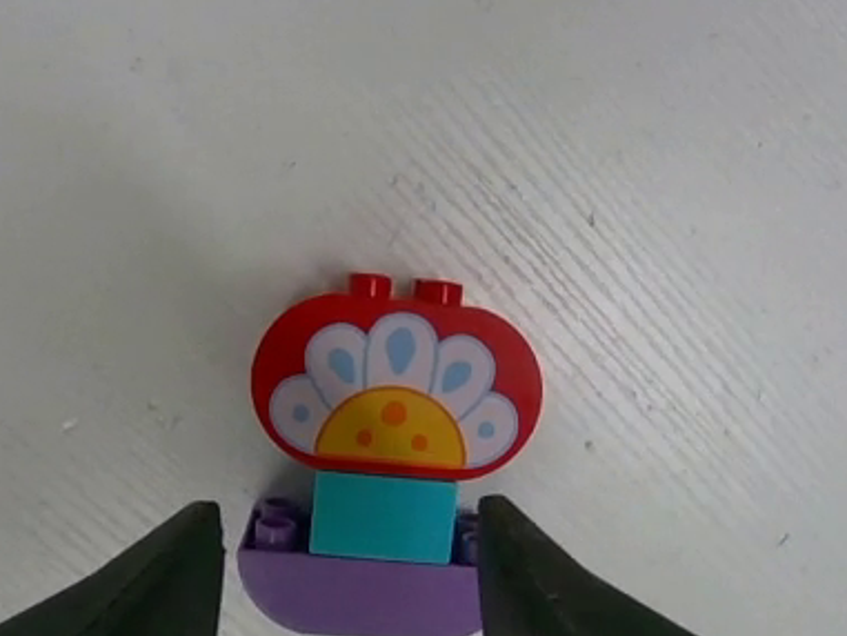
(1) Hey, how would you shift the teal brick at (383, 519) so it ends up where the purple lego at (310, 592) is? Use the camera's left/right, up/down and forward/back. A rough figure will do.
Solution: 17 mm left / 19 mm down / 12 mm forward
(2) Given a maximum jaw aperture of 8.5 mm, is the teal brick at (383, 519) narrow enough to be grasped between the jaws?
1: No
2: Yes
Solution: 1: No
